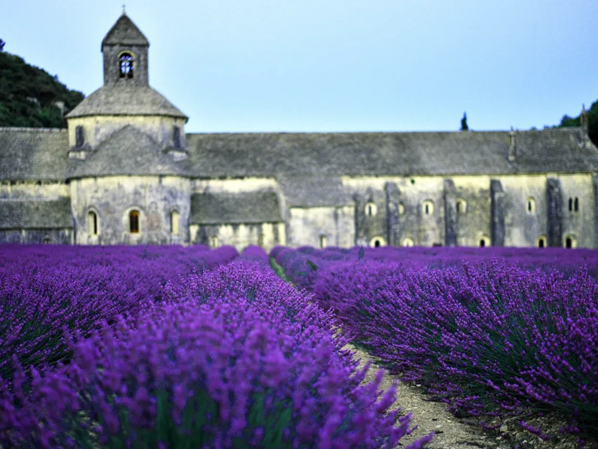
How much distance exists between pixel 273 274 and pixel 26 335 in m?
3.72

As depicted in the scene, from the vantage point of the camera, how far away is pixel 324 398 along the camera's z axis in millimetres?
2763

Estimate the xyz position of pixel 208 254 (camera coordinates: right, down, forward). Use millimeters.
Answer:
(-2751, 925, 18778)

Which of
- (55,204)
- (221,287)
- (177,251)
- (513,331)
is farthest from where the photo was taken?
(55,204)

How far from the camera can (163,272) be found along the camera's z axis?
33.1 ft

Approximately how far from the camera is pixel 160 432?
238 centimetres

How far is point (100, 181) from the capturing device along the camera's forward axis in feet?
109

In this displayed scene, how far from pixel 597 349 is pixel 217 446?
260cm

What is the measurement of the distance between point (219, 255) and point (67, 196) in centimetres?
1873

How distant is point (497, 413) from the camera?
16.2 ft

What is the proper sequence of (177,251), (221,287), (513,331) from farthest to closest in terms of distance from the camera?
(177,251), (221,287), (513,331)

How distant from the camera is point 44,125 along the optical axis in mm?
64773

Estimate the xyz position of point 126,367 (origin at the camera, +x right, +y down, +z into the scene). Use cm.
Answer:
(-75, 62, 268)

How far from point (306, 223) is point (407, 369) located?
28403 mm

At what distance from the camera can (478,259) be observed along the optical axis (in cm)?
959

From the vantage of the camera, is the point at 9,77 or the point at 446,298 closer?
the point at 446,298

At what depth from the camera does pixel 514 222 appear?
3984 cm

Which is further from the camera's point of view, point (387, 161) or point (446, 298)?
point (387, 161)

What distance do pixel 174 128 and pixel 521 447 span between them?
115 feet

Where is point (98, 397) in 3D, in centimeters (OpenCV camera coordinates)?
(-84, 73, 259)

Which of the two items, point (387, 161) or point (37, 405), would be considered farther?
point (387, 161)

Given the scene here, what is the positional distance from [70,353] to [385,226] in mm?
33792

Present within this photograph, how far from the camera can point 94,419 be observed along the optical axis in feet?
9.09
